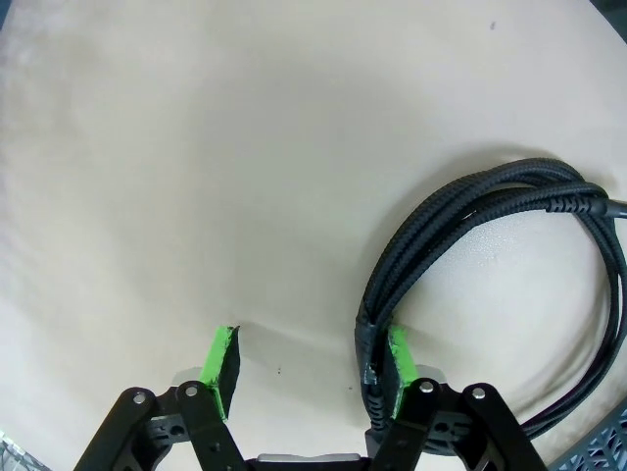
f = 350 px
- Depth of the surface at <75, 295> from the viewer (inches)? Tell me briefly.
- 6.5 inches or so.
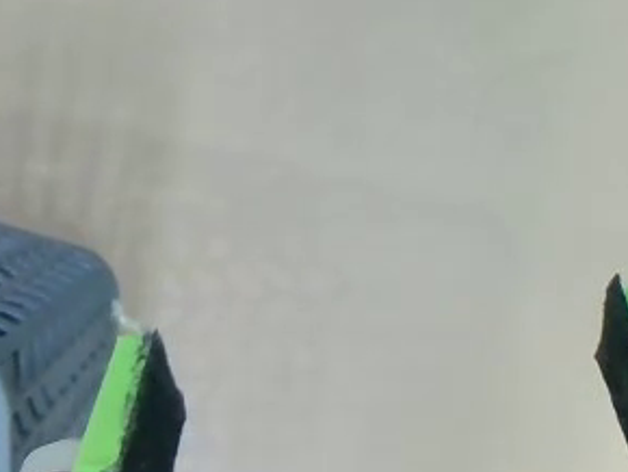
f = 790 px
- Depth of the surface at <85, 211> from the viewer (inches)? Tell me briefly.
- 12.7 inches or so.
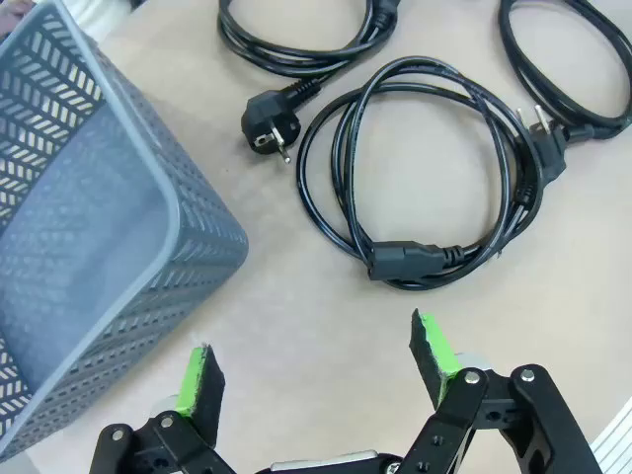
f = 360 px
- Depth of the surface at <464, 16> from the viewer (inches)? Tell me briefly.
- 9.8 inches or so.
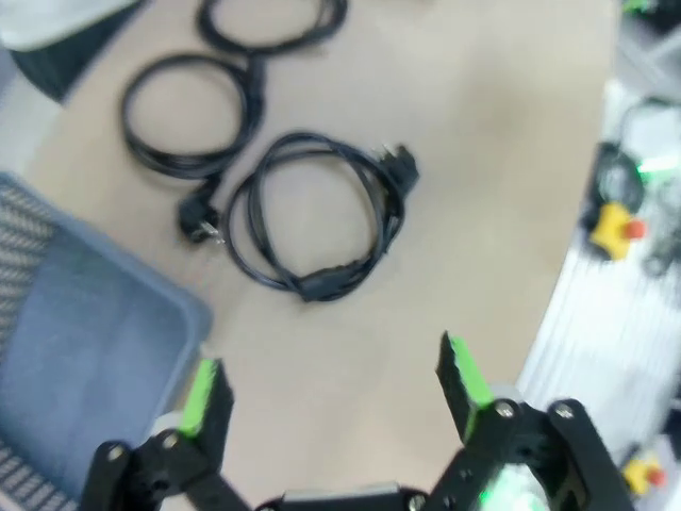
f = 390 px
- Depth of the surface at <587, 451> from the viewer (inches)? Tell me briefly.
- 2.9 inches or so.
